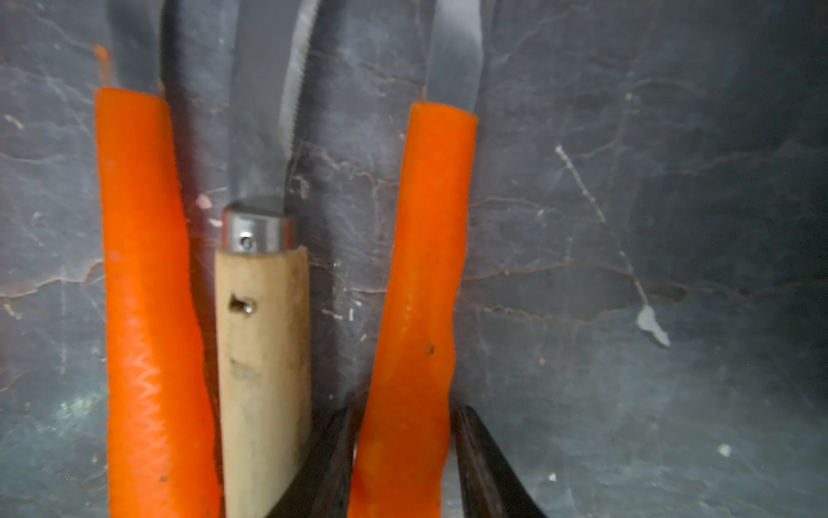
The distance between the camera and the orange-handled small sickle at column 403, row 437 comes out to 8 cm.
